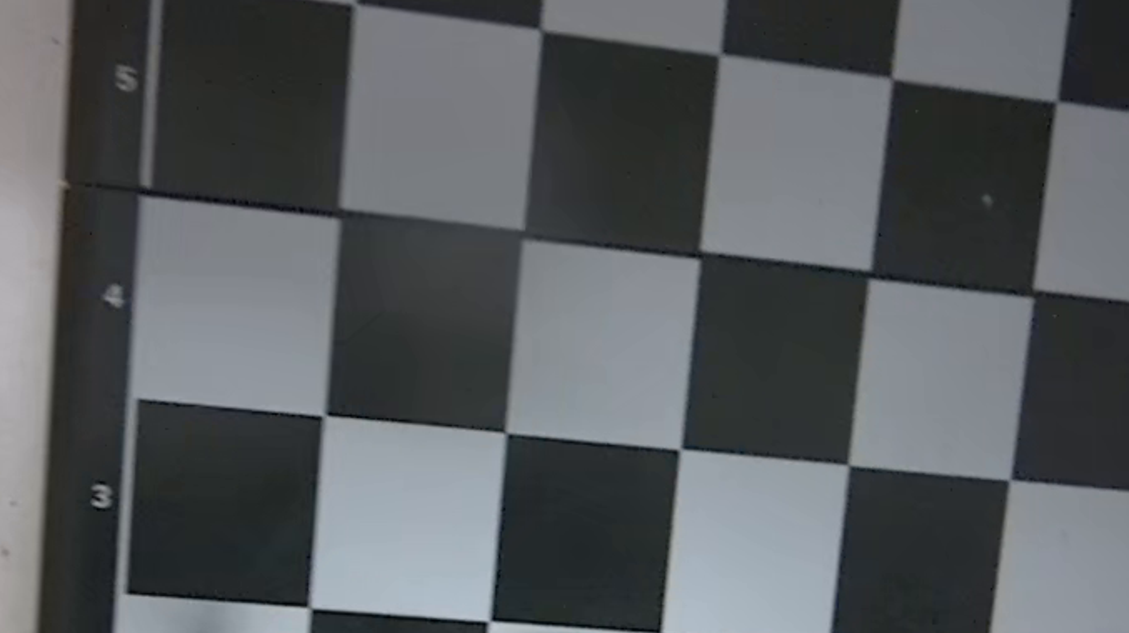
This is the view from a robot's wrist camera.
> Which edge of the photo, left or right, is the bare black square seen at (219, 493) nearer to?
1) left
2) right
1)
> With the camera turning leftward, would whatever is at the centre of the current view leave the shot later or earlier than the bare black square seen at (219, 493)?
1) later
2) earlier
2)
> To slide the board seen at (786, 299) toward the centre of the photo, which side of it should you push on, left or right?
1) right
2) left
1)
